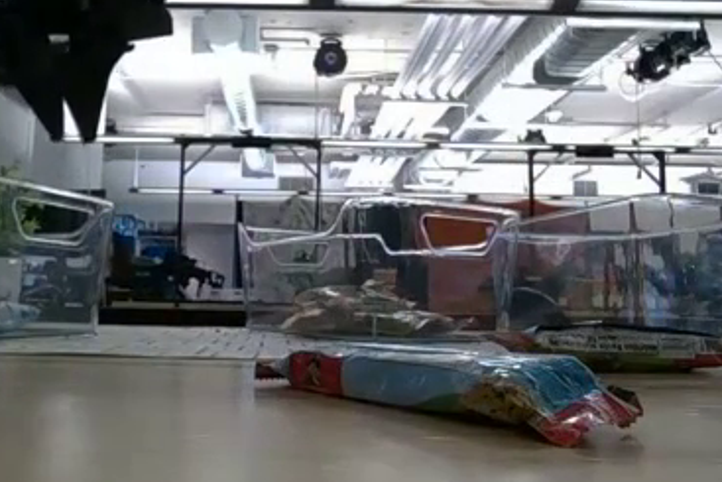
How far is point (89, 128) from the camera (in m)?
0.480
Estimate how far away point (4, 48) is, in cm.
46.1
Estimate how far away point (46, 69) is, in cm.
48.9
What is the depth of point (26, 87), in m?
0.477
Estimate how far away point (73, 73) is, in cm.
44.3
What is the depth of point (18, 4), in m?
0.436
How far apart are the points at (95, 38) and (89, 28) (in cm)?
0.7
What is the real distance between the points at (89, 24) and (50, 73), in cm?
10.7
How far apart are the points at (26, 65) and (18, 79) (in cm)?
1.2
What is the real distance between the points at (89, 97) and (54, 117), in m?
0.049
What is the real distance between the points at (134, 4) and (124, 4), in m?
0.008
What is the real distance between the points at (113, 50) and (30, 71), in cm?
7.7
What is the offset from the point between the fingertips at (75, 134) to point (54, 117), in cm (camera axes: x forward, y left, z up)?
0.0, 1.7, 1.4
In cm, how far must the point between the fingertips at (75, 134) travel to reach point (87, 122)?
2.7
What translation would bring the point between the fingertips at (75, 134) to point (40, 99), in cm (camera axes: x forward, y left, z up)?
-1.1, 2.3, 2.5
